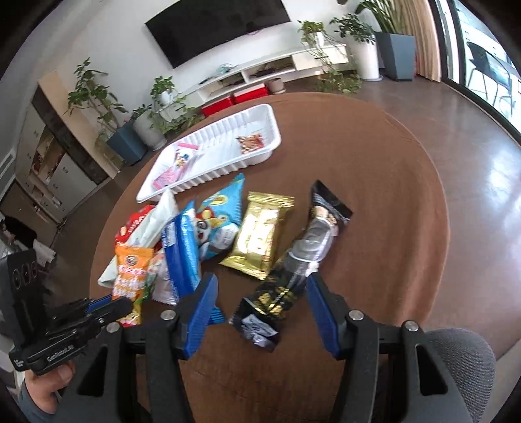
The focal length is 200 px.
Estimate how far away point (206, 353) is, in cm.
16.3
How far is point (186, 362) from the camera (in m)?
0.161
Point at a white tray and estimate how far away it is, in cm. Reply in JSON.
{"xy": [219, 156], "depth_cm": 34.8}
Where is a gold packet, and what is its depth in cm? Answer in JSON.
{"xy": [252, 253], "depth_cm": 18.9}
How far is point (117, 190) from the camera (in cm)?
210.9
